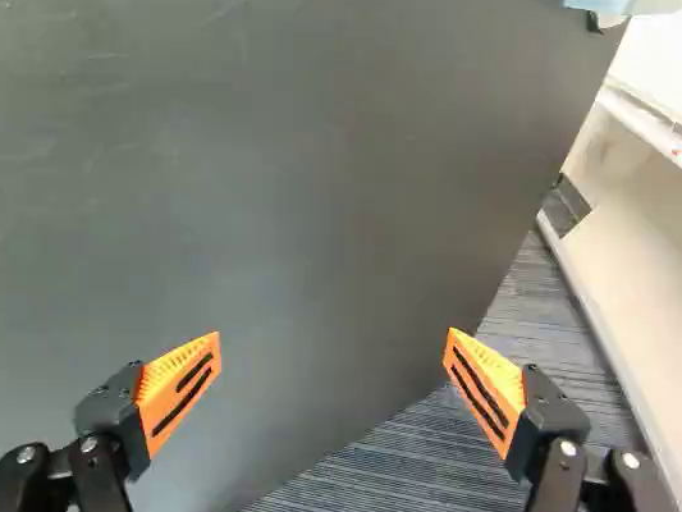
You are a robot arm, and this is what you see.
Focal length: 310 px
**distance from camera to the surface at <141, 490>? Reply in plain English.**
That's 0.465 meters.

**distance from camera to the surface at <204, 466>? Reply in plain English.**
That's 0.516 meters.

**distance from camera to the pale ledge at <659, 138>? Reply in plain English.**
That's 0.836 meters.

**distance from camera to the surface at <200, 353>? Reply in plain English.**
That's 0.159 meters.

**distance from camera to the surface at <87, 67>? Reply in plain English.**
That's 0.169 meters.

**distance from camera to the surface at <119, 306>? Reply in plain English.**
That's 0.263 meters.

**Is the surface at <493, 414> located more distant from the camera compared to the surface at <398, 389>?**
no

